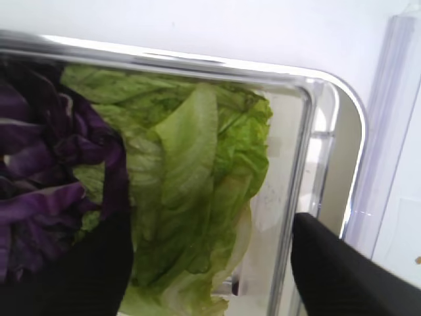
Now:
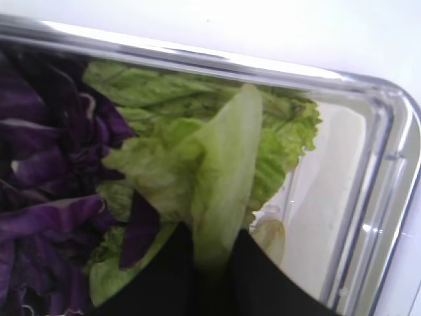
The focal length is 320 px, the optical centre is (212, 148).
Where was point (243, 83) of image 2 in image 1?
[198, 79]
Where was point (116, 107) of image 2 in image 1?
[92, 105]
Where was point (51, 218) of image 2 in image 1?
[40, 203]
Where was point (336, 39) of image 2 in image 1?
[286, 36]
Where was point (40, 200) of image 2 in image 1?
[30, 189]
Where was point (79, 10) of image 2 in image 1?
[58, 22]
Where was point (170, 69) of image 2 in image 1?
[134, 69]
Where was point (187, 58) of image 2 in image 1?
[146, 59]
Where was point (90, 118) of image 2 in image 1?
[69, 115]
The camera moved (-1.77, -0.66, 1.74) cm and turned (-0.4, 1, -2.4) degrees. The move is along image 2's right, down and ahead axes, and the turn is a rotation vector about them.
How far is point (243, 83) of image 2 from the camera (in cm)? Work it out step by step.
Match in image 1: (198, 79)
Lens distortion: small
With the camera's turn undone = (198, 79) rotated by (0.4, -1, 2.4) degrees = (195, 76)
Disparity in x = 195 - 243 = -48 px
Pixels from centre = 195 - 212 = -17 px
Depth = (focal length × move right - pixels from centre × move ahead) / disparity = (320 × (-1.77) - (-17) × 1.74) / (-48) = (-566.4 - (-29.58)) / (-48) = -536.82 / (-48) = 11.2 cm
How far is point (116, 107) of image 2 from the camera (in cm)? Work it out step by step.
Match in image 1: (92, 105)
Lens distortion: small
With the camera's turn undone = (92, 105) rotated by (0.4, -1, 2.4) degrees = (87, 97)
Disparity in x = 87 - 116 = -29 px
Pixels from centre = 87 - 212 = -125 px
Depth = (focal length × move right - pixels from centre × move ahead) / disparity = (320 × (-1.77) - (-125) × 1.74) / (-29) = (-566.4 - (-217.5)) / (-29) = -348.9 / (-29) = 12.0 cm
